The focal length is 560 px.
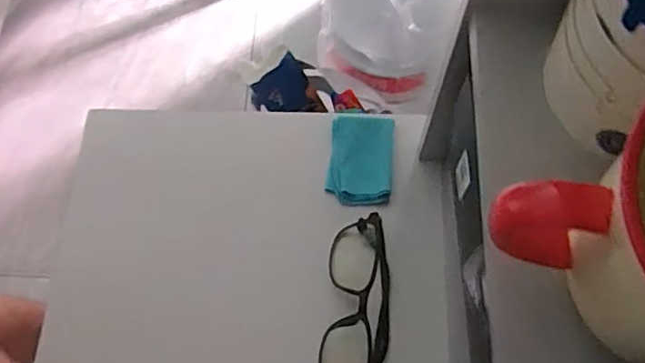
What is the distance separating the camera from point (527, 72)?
0.280m

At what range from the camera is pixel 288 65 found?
1101 millimetres

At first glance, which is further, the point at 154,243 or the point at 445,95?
the point at 154,243

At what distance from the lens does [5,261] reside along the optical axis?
131.3cm

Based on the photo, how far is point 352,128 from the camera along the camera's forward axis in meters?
0.444

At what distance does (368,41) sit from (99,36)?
80.7 centimetres

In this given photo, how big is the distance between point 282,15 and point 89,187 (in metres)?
1.113

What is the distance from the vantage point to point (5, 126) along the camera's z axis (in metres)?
1.357

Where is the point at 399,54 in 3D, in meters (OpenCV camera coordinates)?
(0.136, -0.223, 0.982)

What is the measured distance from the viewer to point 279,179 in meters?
0.448

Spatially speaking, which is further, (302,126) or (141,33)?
(141,33)

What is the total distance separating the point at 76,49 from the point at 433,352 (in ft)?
4.467

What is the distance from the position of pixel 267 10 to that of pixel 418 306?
3.978ft

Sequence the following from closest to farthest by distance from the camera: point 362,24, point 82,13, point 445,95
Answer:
1. point 445,95
2. point 362,24
3. point 82,13

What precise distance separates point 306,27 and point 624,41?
4.153 ft

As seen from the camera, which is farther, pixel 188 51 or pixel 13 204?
pixel 188 51

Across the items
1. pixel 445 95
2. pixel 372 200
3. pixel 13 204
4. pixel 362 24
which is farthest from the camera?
pixel 13 204

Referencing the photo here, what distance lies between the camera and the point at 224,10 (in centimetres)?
148.4

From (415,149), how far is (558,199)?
0.274 metres

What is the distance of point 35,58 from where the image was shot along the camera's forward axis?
1.437m

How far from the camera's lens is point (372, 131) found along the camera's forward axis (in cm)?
44.4

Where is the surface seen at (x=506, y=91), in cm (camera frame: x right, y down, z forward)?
(9.5, -4.6, 28.8)

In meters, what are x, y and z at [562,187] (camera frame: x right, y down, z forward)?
(0.072, 0.002, 0.166)
